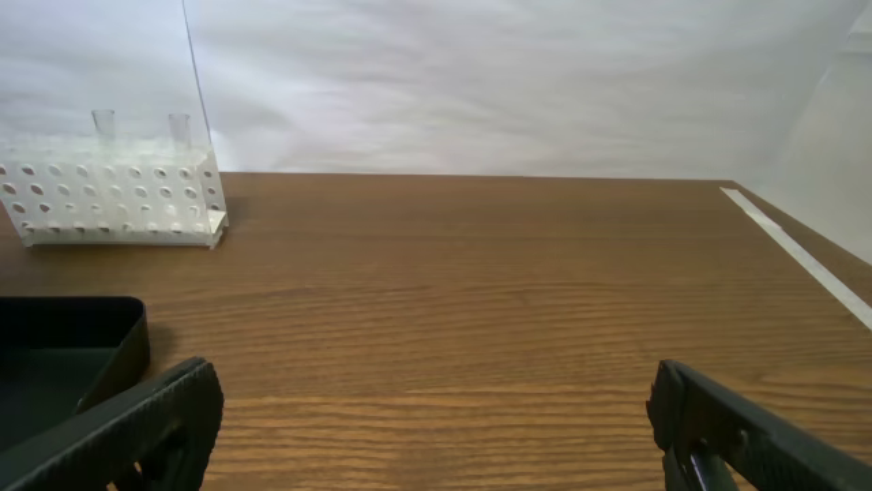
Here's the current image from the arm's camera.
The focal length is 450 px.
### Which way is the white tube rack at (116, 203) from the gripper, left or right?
Left.

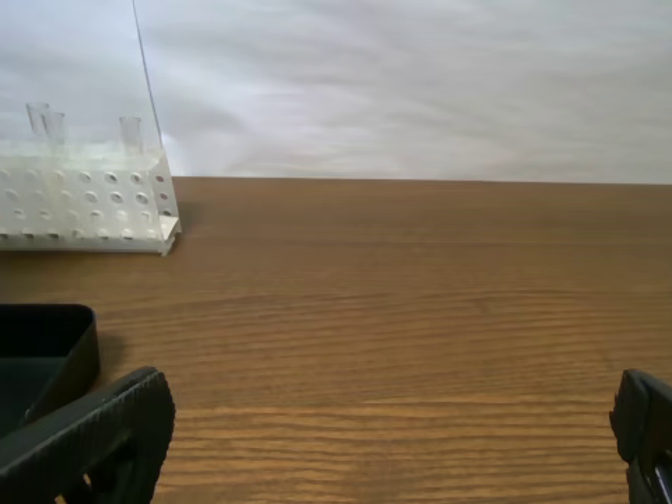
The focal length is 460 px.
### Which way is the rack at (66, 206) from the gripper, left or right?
Left.

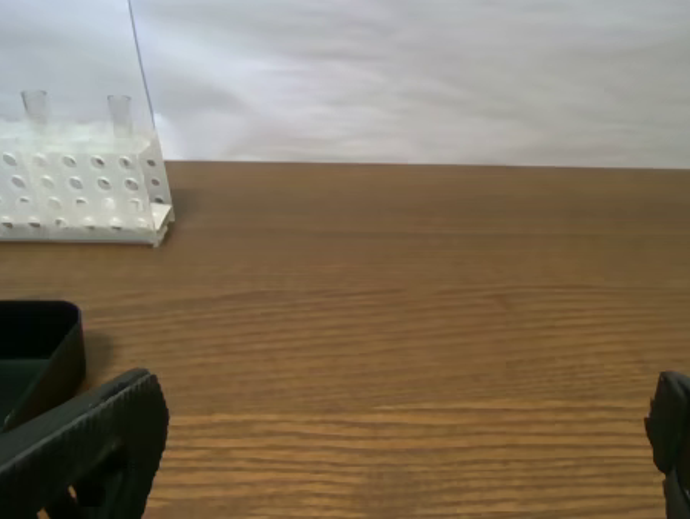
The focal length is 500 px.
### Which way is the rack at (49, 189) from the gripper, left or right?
Left.

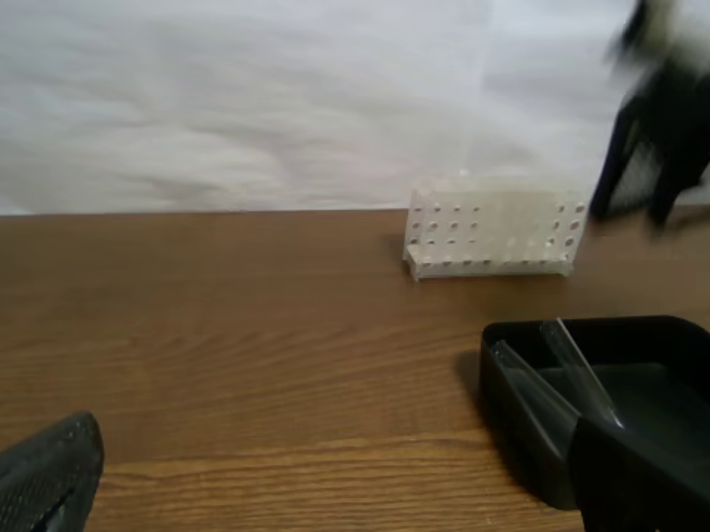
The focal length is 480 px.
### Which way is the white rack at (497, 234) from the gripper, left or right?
Right.

